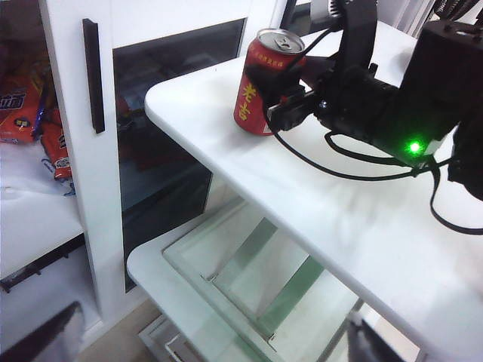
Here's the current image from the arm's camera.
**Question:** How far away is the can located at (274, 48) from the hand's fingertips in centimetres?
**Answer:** Around 31.1 centimeters.

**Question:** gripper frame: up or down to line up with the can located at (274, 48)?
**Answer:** Up.

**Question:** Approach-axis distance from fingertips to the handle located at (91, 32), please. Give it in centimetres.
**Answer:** Around 33.3 centimeters.

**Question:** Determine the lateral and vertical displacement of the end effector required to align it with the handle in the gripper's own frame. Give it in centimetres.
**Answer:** 16.1 centimeters left / 4.1 centimeters up.

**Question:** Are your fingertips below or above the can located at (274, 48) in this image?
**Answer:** Below.

